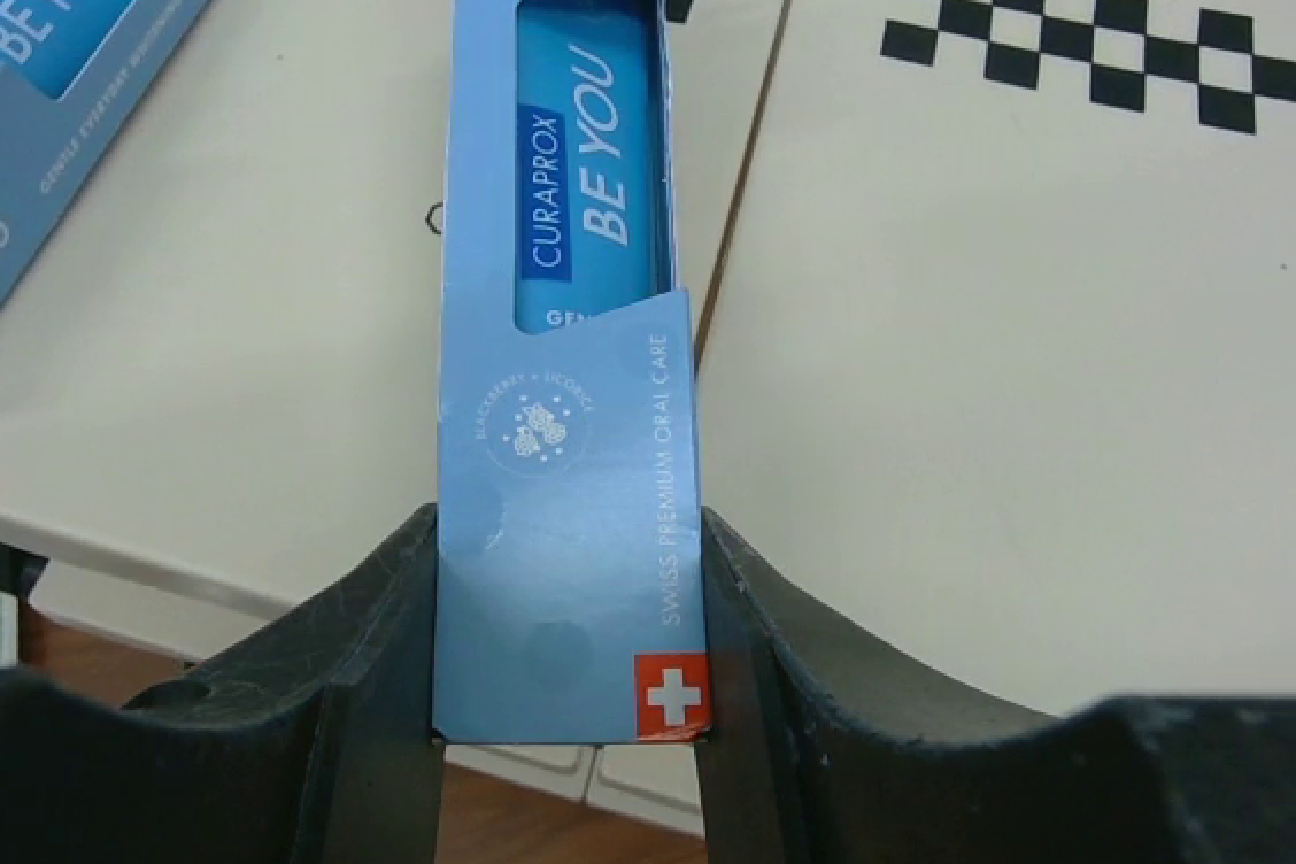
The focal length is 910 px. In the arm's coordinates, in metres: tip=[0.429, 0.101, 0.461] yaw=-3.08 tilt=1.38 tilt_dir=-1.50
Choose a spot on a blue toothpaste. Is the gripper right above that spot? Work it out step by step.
Blue toothpaste: pixel (589, 173)
Going straight down, the gripper lands at: (570, 524)
Offset right in the picture ≈ 0.004 m
Offset up in the picture ≈ 0.049 m
Picture right, in the arm's axes = (cos(yaw), sin(yaw)) = (cos(-3.08), sin(-3.08)) = (-0.998, -0.062)
Picture up, in the arm's axes = (-sin(yaw), cos(yaw)) = (0.062, -0.998)
Move = offset right × picture right + offset up × picture up = 0.004 × (-0.998, -0.062) + 0.049 × (0.062, -0.998) = (-0.001, -0.049) m
Goal = tip + move = (0.429, 0.101) + (-0.001, -0.049) = (0.428, 0.052) m
Length of the move = √((-0.001)² + (-0.049)²) = 0.049 m
Lined up (within 0.02 m)? 0.049 ≥ 0.02, so no
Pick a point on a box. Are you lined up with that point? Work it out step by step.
Box: pixel (568, 476)
Going straight down, the gripper lands at: (570, 524)
Offset right in the picture ≈ 0.001 m
Offset up in the picture ≈ -0.003 m
Picture right, in the arm's axes = (cos(yaw), sin(yaw)) = (cos(-3.08), sin(-3.08)) = (-0.998, -0.062)
Picture up, in the arm's axes = (-sin(yaw), cos(yaw)) = (0.062, -0.998)
Move = offset right × picture right + offset up × picture up = 0.001 × (-0.998, -0.062) + (-0.003) × (0.062, -0.998) = (-0.001, 0.003) m
Goal = tip + move = (0.429, 0.101) + (-0.001, 0.003) = (0.428, 0.104) m
Length of the move = √((-0.001)² + 0.003²) = 0.003 m
Lined up (within 0.02 m)? 0.003 < 0.02, so yes
